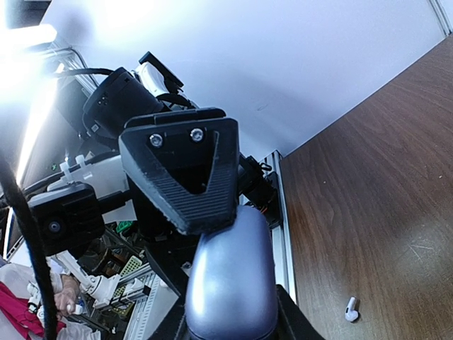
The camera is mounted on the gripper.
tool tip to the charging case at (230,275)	3.4 cm
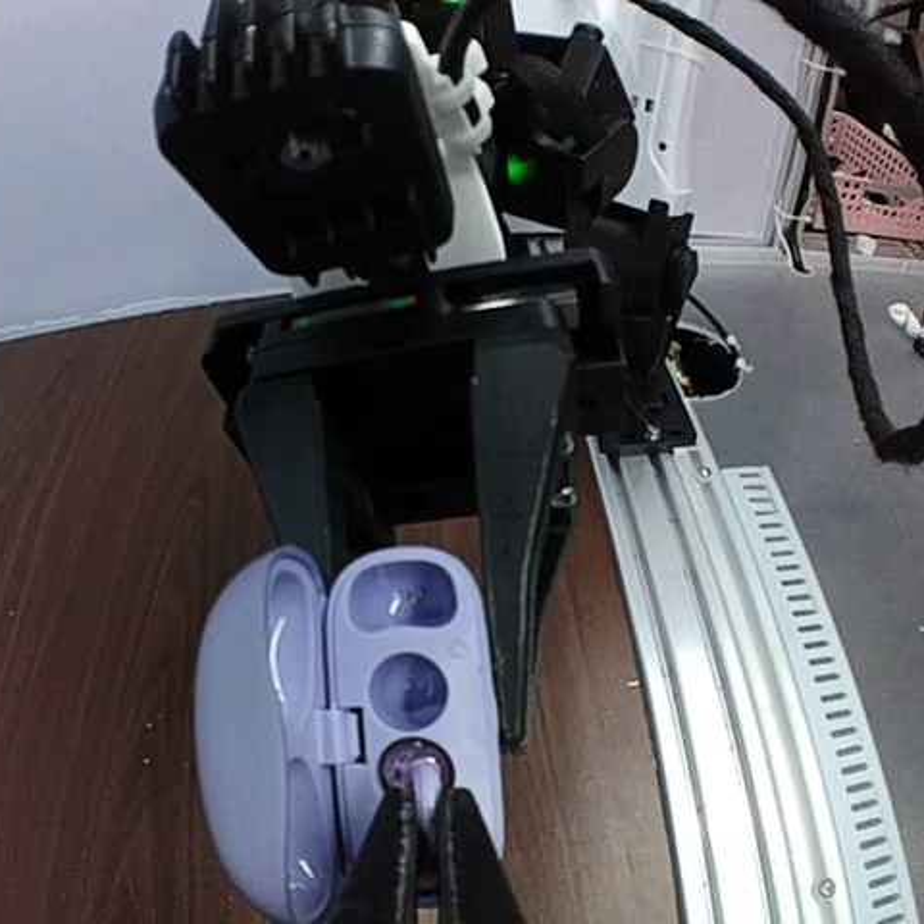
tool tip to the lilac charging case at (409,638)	2.9 cm
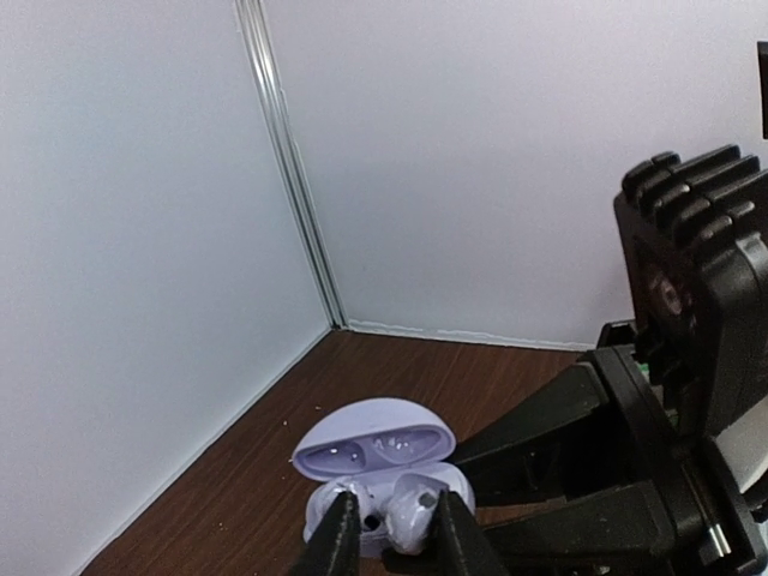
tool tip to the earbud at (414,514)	0.7 cm
